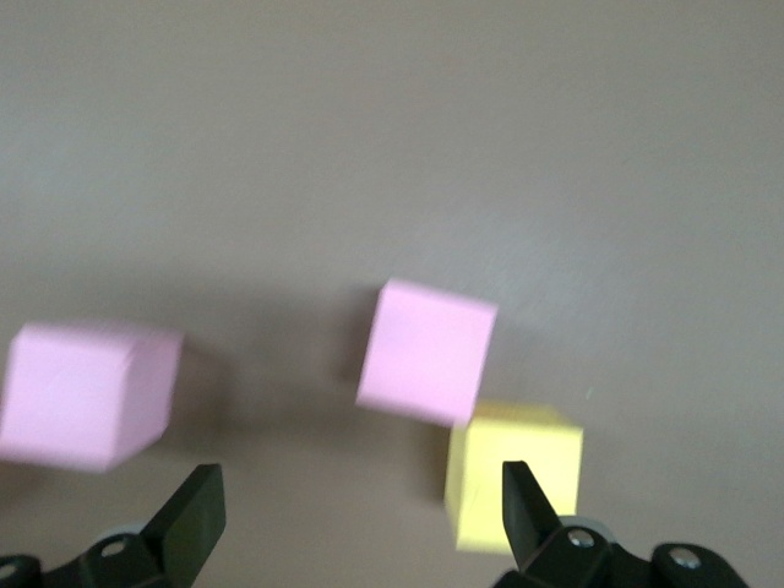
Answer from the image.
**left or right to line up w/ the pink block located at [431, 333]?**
right

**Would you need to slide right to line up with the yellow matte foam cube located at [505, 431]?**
Yes

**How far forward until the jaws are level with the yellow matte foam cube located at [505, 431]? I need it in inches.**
3.0

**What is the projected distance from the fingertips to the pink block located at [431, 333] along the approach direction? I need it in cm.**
8.1

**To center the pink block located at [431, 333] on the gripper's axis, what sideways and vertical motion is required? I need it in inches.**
right 1.2, then up 1.2

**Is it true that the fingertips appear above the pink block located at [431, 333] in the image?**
No

